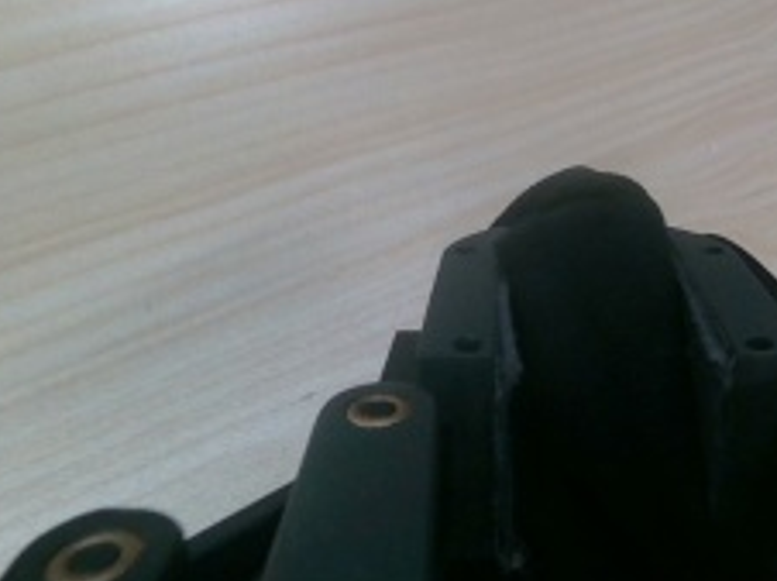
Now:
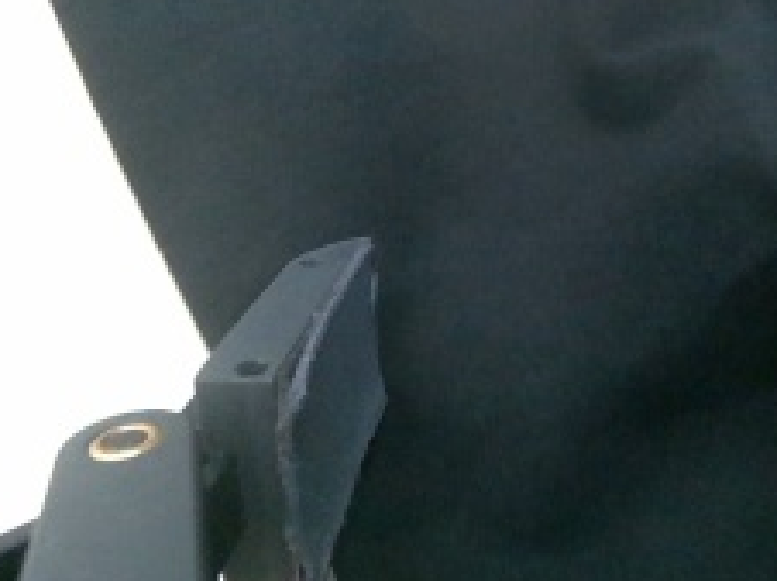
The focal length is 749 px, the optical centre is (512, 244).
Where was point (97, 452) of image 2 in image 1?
on the gripper
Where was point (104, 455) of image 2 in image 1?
on the gripper
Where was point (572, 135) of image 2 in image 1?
out of view
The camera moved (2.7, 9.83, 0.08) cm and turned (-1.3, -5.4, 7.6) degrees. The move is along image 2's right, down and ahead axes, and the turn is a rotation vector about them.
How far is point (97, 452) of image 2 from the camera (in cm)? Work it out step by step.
Same point in image 1: it moves with the camera, so can't triangulate
Depth ~ 6.4 cm
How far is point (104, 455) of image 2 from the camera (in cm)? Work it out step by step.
Same point in image 1: it moves with the camera, so can't triangulate
Depth ~ 6.3 cm
